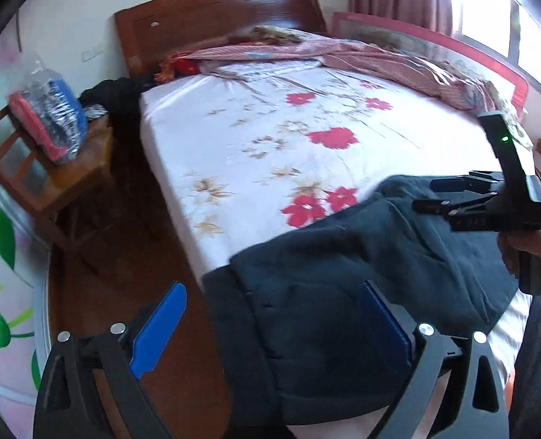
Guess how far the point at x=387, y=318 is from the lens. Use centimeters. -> 7.4cm.
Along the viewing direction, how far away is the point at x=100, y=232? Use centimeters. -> 71.9cm.
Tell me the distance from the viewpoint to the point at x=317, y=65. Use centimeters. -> 87.1cm.
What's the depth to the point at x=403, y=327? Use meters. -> 0.064m.
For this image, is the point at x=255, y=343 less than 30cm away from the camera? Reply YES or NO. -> YES.
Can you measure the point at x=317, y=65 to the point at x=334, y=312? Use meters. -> 1.100m.
